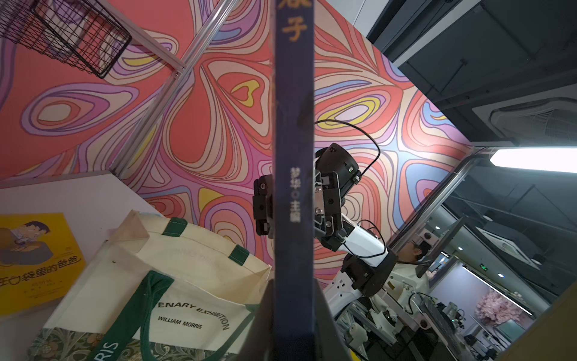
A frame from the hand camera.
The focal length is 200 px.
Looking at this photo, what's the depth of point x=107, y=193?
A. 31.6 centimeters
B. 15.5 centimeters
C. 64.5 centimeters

C

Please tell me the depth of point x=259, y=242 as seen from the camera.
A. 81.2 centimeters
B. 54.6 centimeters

A

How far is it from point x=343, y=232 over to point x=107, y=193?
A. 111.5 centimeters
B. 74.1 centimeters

B

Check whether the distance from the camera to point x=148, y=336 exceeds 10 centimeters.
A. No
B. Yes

B

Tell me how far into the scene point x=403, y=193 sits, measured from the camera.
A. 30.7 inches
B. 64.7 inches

A

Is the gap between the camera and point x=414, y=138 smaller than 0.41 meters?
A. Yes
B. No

B

